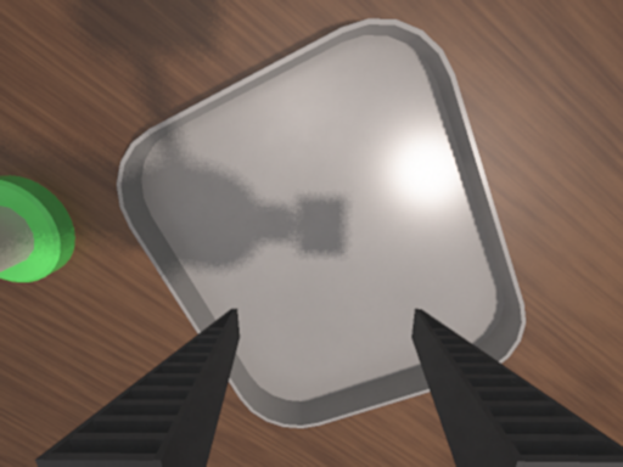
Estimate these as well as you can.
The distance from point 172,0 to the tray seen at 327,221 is 19 centimeters.
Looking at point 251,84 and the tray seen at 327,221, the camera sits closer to point 251,84.
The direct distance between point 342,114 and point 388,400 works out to 24 centimeters.
